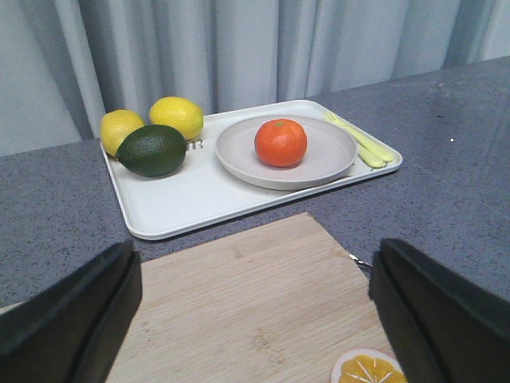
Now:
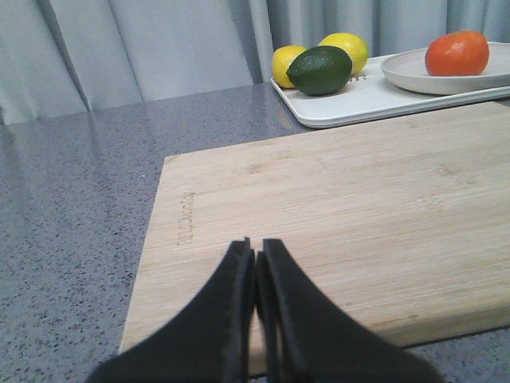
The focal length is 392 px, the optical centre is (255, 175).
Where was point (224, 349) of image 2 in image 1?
on the gripper
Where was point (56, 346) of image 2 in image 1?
out of view
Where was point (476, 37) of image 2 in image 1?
[297, 129]
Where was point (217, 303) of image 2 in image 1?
on the gripper
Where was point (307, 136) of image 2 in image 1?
hidden
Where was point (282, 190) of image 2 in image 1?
out of view
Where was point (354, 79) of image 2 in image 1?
[191, 146]
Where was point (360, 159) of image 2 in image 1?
[186, 321]
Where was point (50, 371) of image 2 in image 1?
out of view
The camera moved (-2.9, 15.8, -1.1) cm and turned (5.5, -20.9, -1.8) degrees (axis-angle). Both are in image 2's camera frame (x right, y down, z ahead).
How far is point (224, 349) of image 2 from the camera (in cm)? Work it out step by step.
Match in image 1: it moves with the camera, so can't triangulate
Estimated depth: about 6.1 cm
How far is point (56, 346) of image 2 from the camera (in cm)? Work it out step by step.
Match in image 1: out of view, so can't triangulate
Estimated depth: about 19.9 cm
